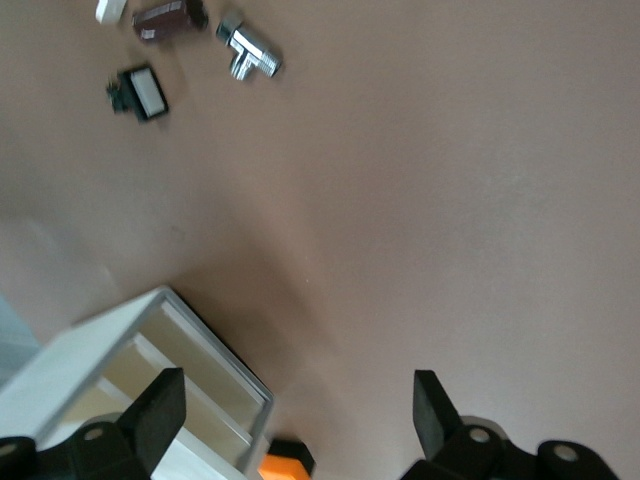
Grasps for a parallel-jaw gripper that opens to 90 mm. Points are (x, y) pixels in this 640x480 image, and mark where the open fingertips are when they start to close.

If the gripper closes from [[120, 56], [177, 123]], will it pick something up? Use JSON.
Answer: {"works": true}

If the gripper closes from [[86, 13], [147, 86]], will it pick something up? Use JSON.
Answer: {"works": false, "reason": "finger_hits_object"}

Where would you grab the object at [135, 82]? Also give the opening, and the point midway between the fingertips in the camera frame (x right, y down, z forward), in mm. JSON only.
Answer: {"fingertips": [[126, 45], [169, 133]], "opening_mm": 89, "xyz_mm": [-177, -155, 392]}

